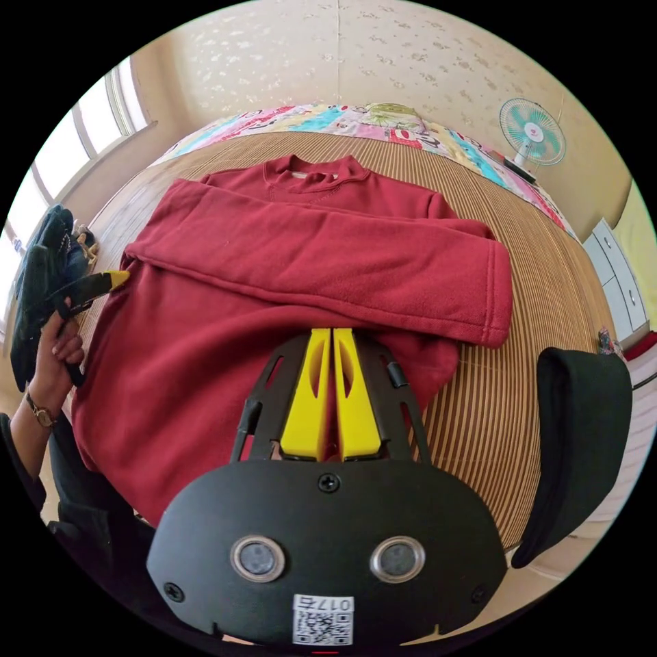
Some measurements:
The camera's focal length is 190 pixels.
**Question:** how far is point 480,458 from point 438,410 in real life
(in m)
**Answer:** 0.082 m

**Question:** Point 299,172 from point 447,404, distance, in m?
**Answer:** 0.477 m

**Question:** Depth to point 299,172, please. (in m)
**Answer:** 0.316 m

